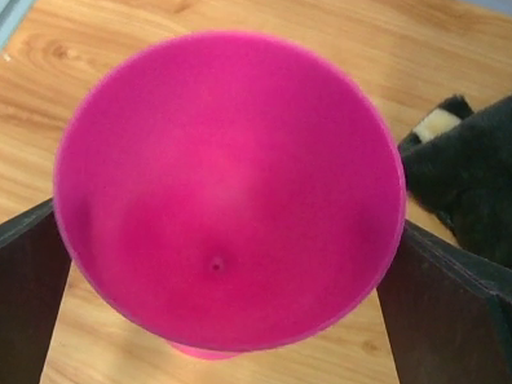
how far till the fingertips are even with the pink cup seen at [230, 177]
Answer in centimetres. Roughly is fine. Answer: 2 centimetres forward.
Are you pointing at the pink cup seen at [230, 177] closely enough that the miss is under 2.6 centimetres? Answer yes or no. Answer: Yes.
